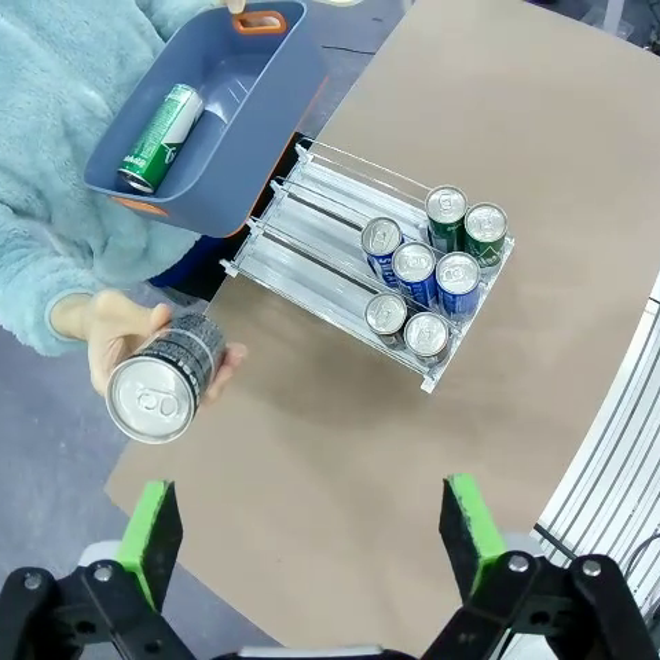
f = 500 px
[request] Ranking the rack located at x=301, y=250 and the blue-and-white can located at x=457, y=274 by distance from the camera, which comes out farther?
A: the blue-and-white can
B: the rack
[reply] B: the rack
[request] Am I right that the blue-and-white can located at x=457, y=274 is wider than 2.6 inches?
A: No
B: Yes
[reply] A: No
